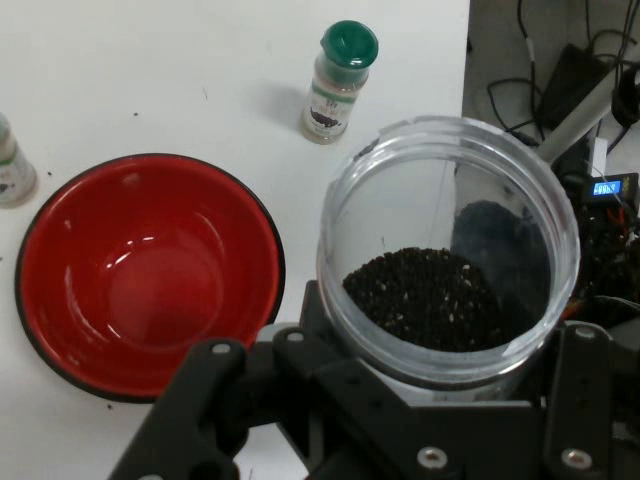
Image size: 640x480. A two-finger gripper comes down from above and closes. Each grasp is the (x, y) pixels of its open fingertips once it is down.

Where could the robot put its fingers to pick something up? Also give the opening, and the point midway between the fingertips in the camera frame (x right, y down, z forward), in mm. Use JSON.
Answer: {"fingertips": [[301, 57], [383, 83]], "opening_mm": 59, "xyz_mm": [15, -117, 418]}

